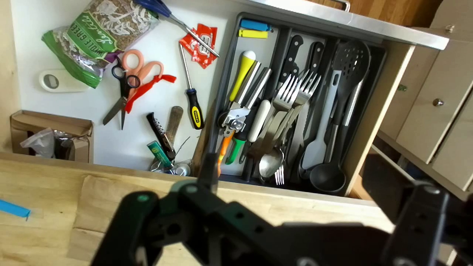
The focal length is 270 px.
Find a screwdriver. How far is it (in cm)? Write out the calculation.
Position in the image: (192, 105)
Edge pixels: (180, 44), (199, 129)
Span in pixels = √((199 − 180)² + (129 − 44)²) = 87 px
True span ≈ 18.8 cm
Depth = focal length × true span ÷ span in pixels = 270 × 18.8 ÷ 87 = 58.3 cm
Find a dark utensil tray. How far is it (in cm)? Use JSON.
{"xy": [226, 85], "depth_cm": 59.4}
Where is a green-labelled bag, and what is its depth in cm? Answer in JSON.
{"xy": [99, 36], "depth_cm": 49.4}
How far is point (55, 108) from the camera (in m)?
0.601
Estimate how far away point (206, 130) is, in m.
0.647
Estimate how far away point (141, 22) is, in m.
0.498
